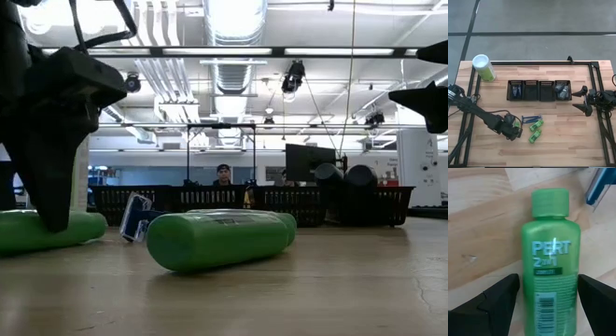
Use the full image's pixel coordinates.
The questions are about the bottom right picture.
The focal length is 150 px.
Compute the distance between the fingertips and the bright green tube @ (551, 270).
1.2 inches

